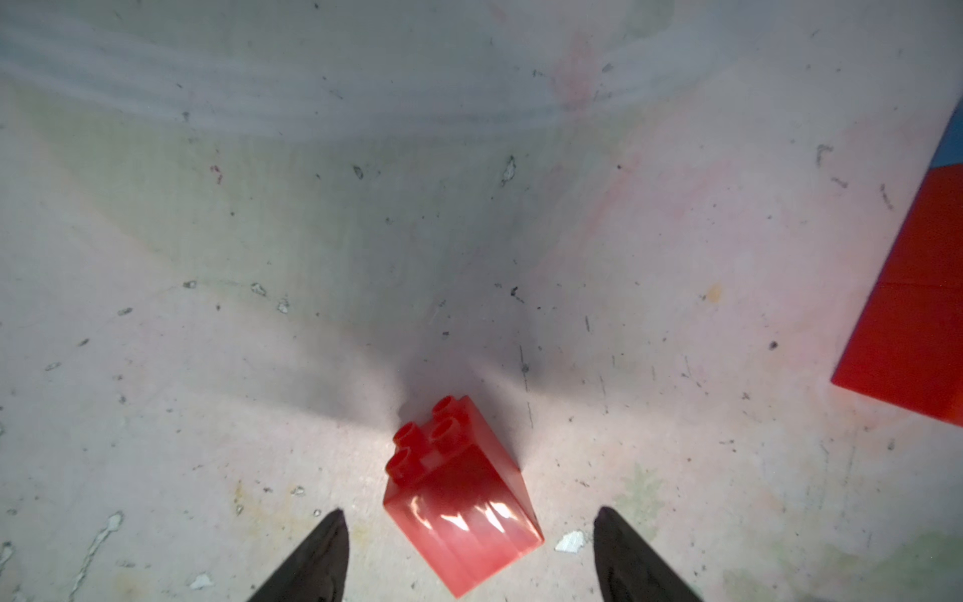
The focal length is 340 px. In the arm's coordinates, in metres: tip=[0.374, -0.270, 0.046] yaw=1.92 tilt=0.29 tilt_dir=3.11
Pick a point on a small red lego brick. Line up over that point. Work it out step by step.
Small red lego brick: pixel (456, 494)
Where the gripper would land: (470, 511)
Offset right in the image ≈ -0.004 m
Offset up in the image ≈ 0.005 m
Image right, in the arm's axes = (cos(yaw), sin(yaw)) = (cos(1.92), sin(1.92)) = (-0.342, 0.940)
Image up, in the arm's axes = (-sin(yaw), cos(yaw)) = (-0.940, -0.342)
Move = offset right · image right + offset up · image up = -0.004 · (-0.342, 0.940) + 0.005 · (-0.940, -0.342) = (-0.003, -0.005) m
Target = tip + move = (0.374, -0.270) + (-0.003, -0.005) = (0.371, -0.275) m
Length of the move = √((-0.003)² + (-0.005)²) = 0.006 m
Lined up to begin with (within 0.02 m)? 0.006 < 0.02, so yes
